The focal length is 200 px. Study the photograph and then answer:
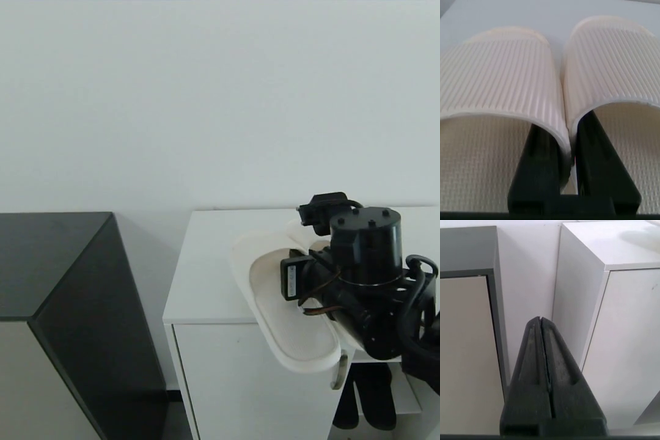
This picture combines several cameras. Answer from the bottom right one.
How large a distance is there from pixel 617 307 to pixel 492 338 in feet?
0.53

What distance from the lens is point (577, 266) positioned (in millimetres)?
291

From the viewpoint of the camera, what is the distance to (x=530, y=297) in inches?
17.11

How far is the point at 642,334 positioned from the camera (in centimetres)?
29.3

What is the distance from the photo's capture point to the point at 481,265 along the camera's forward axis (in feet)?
0.67

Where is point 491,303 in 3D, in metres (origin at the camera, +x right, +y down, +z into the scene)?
(-0.067, -0.031, 0.224)

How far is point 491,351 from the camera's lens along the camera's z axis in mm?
269

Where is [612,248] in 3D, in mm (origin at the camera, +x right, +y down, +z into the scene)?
(75, -99, 252)

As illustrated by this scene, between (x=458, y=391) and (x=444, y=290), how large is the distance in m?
0.19

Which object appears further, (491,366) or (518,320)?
(518,320)

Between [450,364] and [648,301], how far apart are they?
275mm

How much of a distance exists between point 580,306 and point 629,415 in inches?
12.58

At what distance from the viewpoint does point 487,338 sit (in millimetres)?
251

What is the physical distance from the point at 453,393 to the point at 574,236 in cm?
31.4

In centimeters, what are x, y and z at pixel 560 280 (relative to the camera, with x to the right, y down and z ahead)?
(1.8, -9.3, 38.5)

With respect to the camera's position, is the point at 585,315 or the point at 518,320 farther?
the point at 518,320

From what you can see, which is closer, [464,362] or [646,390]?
[464,362]

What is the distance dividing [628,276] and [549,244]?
0.19m

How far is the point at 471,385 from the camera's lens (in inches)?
12.14

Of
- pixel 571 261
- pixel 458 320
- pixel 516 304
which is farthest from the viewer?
pixel 516 304

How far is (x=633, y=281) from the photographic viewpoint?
0.23 meters

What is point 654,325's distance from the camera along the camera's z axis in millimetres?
286

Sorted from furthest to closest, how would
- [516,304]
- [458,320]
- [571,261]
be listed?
[516,304]
[571,261]
[458,320]
